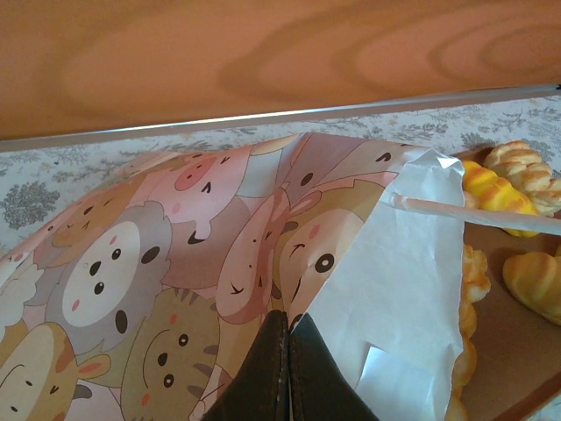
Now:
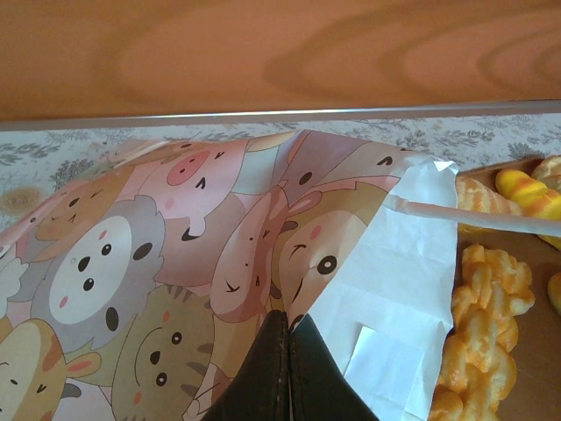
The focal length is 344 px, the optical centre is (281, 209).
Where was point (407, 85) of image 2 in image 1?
[361, 83]
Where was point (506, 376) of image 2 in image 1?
[467, 361]
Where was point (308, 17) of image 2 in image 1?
[257, 23]
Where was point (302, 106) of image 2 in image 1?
[261, 110]
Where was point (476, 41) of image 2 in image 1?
[423, 37]
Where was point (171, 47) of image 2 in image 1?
[118, 60]
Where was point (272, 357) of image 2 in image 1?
on the gripper
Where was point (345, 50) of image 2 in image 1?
[298, 52]
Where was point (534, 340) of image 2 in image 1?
[491, 324]
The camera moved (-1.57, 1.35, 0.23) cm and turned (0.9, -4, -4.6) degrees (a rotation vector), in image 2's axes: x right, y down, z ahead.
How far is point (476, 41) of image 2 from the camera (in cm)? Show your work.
In image 1: (423, 37)
Lens distortion: small
Without the rotation = (423, 37) rotated by (-0.9, 4, 4.6) degrees = (464, 51)
Parallax in x = 464 - 476 = -12 px
Pixels from centre = 464 - 281 = 183 px
Depth = (focal length * move right - pixels from centre * move ahead) / parallax = (344 * (-1.57) - 183 * 0.23) / (-12) = (-540.08 - 42.09) / (-12) = -582.17 / (-12) = 48.5 cm
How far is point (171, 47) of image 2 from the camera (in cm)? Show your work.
In image 1: (118, 60)
Lens distortion: small
Without the rotation = (118, 60) rotated by (-0.9, 4, 4.6) degrees = (159, 59)
Parallax in x = 159 - 171 = -12 px
Pixels from centre = 159 - 281 = -122 px
Depth = (focal length * move right - pixels from centre * move ahead) / parallax = (344 * (-1.57) - (-122) * 0.23) / (-12) = (-540.08 - (-28.06)) / (-12) = -512.02 / (-12) = 42.7 cm
